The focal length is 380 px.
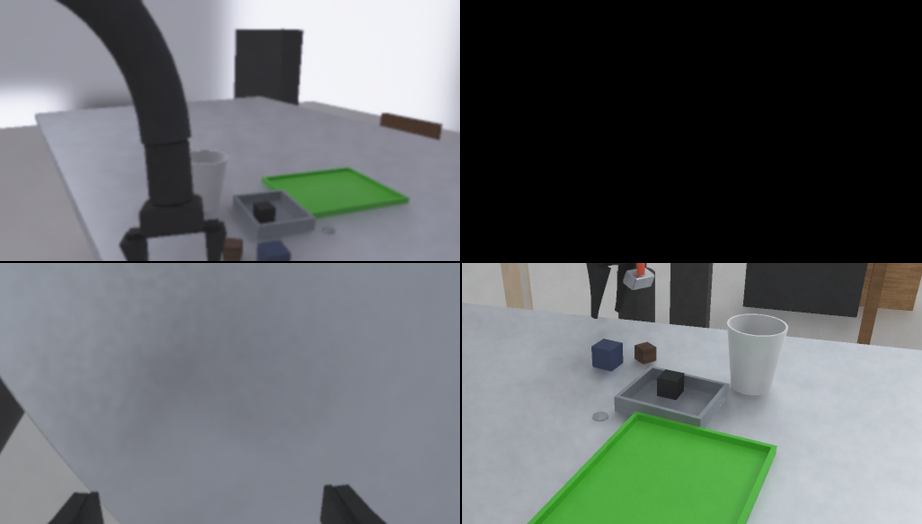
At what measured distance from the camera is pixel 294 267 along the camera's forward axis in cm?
8.7

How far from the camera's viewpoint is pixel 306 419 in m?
0.108

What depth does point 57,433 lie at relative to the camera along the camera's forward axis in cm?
9.9

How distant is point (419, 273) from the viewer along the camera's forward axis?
0.092 metres

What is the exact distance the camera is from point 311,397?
10.5 cm

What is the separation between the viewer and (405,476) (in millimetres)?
128

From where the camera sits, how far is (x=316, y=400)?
0.106 metres
